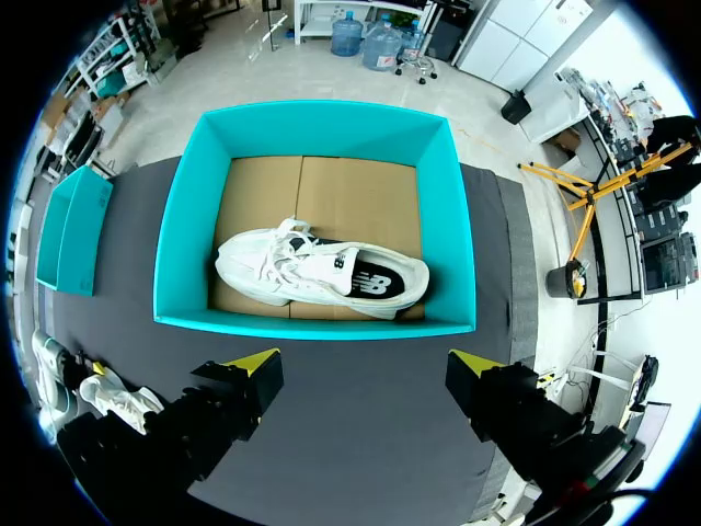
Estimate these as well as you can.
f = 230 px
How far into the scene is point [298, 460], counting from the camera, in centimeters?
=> 29.3cm
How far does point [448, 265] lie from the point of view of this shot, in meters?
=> 0.291m
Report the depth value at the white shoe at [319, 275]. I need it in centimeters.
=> 24.4cm
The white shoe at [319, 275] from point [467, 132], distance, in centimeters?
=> 182.3cm
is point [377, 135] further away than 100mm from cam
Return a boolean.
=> true
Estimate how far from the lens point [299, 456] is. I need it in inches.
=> 11.6in
